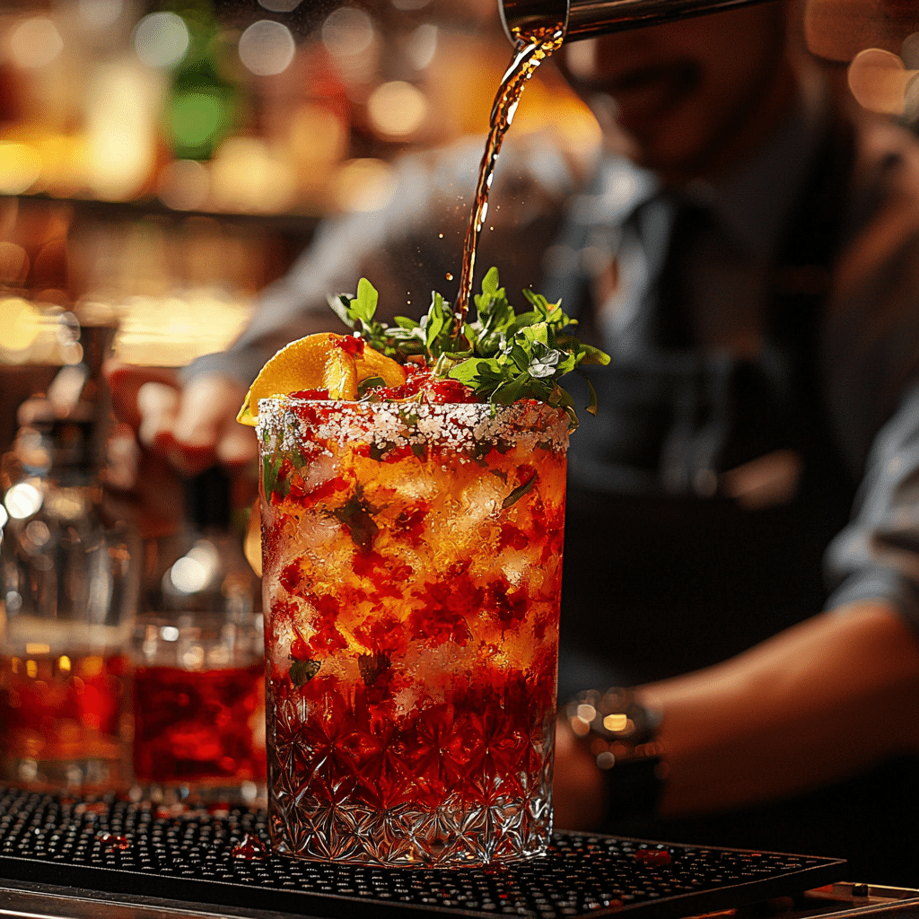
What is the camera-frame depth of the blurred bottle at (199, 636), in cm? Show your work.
Edge pixels: (199, 474), (208, 799)
Physical span across the view ~ 10.3 cm
Span in the image = sqrt((208 - 199)**2 + (799 - 474)**2) = 325 px
Focal length ~ 3050 px
Depth = focal length * physical span / span in the image = 3050 * 10.3 / 325 = 96.7 cm
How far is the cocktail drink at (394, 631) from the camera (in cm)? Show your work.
Edge pixels: (412, 402), (403, 866)
Physical span across the view ~ 12.6 cm
Span in the image = sqrt((412 - 403)**2 + (866 - 402)**2) = 464 px
Depth = focal length * physical span / span in the image = 3050 * 12.6 / 464 = 82.8 cm
